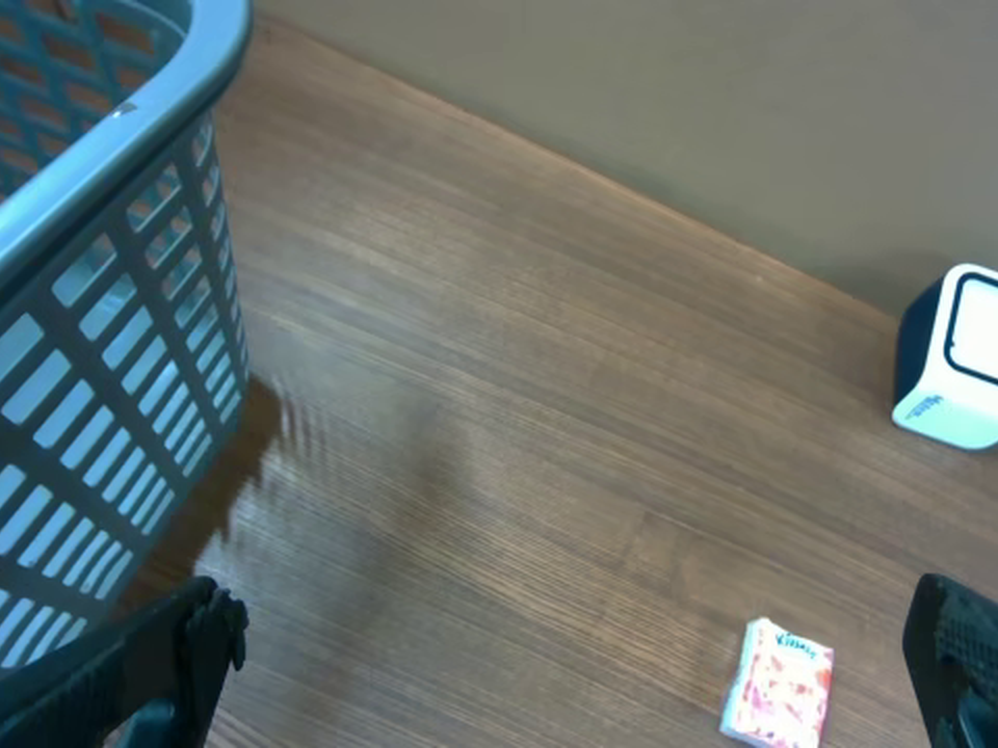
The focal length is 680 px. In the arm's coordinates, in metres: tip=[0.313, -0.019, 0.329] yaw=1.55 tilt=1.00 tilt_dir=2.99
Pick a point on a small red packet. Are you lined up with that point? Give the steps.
Small red packet: pixel (774, 713)
Spot straight below the gripper: (446, 730)
Error right in the picture: about 0.187 m
Error up in the picture: about 0.010 m
Picture right, in the arm's axes = (cos(yaw), sin(yaw)) = (cos(1.55), sin(1.55)) = (0.021, 1.000)
Picture up, in the arm's axes = (-sin(yaw), cos(yaw)) = (-1.000, 0.021)
Move = error right * picture right + error up * picture up = 0.187 * (0.021, 1.000) + 0.010 * (-1.000, 0.021) = (-0.006, 0.187) m
Goal = tip + move = (0.313, -0.019) + (-0.006, 0.187) = (0.307, 0.168) m
Distance to move = sqrt((-0.006)^2 + 0.187^2) = 0.187 m
Lined up (within 0.02 m)? 0.187 >= 0.02, so no
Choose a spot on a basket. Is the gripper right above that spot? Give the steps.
Basket: pixel (77, 341)
Spot straight below the gripper: (446, 730)
Error right in the picture: about -0.148 m
Error up in the picture: about 0.108 m
Picture right, in the arm's axes = (cos(yaw), sin(yaw)) = (cos(1.55), sin(1.55)) = (0.021, 1.000)
Picture up, in the arm's axes = (-sin(yaw), cos(yaw)) = (-1.000, 0.021)
Move = error right * picture right + error up * picture up = -0.148 * (0.021, 1.000) + 0.108 * (-1.000, 0.021) = (-0.111, -0.146) m
Goal = tip + move = (0.313, -0.019) + (-0.111, -0.146) = (0.202, -0.165) m
Distance to move = sqrt((-0.111)^2 + (-0.146)^2) = 0.183 m
Lined up (within 0.02 m)? 0.183 >= 0.02, so no
